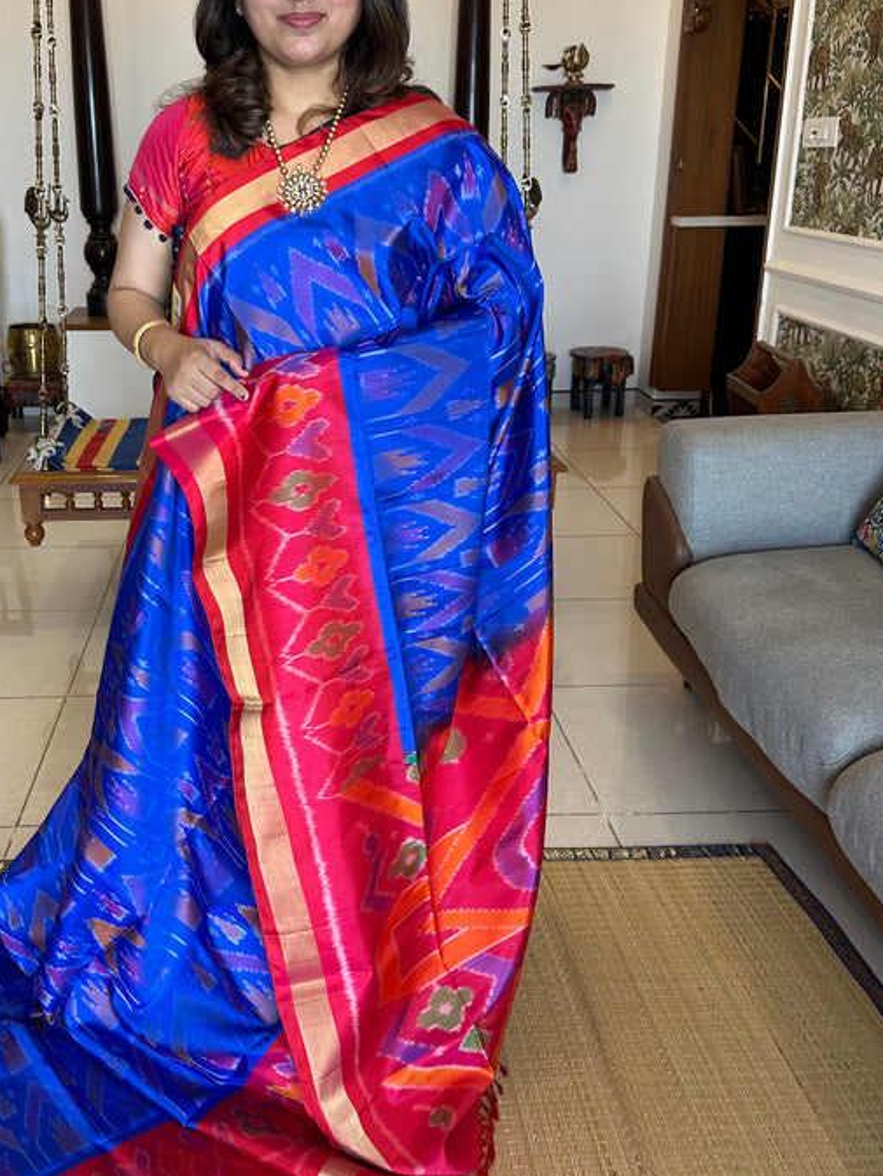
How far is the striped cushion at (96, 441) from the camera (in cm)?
343.7
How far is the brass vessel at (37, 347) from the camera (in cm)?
349.8
